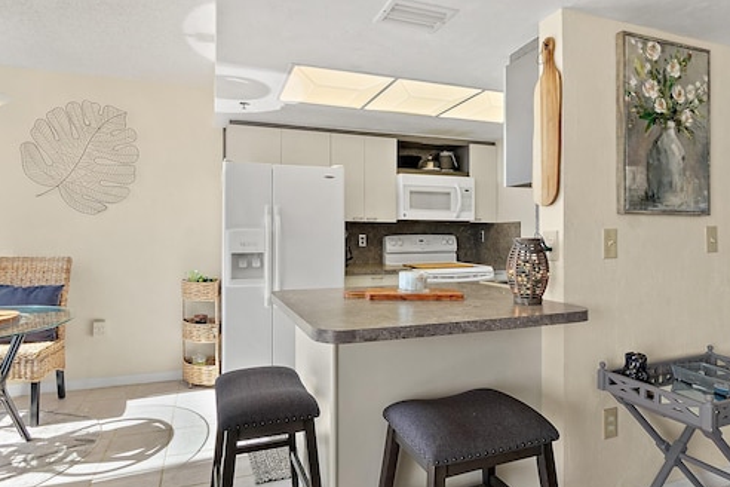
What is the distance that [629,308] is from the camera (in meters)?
1.90

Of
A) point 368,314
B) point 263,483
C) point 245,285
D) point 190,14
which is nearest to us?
point 368,314

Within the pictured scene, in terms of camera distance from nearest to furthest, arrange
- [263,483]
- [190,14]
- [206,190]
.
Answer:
[263,483]
[190,14]
[206,190]

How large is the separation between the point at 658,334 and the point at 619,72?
113cm

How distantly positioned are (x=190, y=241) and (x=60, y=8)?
179 cm

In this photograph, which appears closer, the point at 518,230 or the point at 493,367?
the point at 493,367

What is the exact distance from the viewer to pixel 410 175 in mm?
3830

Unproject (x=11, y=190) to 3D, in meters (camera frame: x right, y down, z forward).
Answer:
(-2.58, -0.38, 3.16)

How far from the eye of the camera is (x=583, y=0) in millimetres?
1712

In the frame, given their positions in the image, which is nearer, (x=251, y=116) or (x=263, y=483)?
(x=263, y=483)

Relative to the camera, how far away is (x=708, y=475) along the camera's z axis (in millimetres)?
2048

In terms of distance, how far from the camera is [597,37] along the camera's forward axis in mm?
1830

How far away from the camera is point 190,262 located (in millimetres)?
3617

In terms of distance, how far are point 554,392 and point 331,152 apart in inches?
99.3

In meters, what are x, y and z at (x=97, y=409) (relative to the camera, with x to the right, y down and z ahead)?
(-1.81, 1.12, 2.95)

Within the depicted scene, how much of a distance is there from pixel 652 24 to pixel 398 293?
1570 mm

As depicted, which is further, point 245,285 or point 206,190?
point 206,190

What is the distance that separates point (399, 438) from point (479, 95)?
7.68 feet

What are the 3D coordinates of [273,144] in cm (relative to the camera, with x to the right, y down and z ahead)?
(-73, -78, 350)

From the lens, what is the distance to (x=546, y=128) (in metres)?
1.77

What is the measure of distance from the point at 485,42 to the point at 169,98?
8.55ft

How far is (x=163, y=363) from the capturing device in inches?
140

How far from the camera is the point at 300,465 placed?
1.71 m
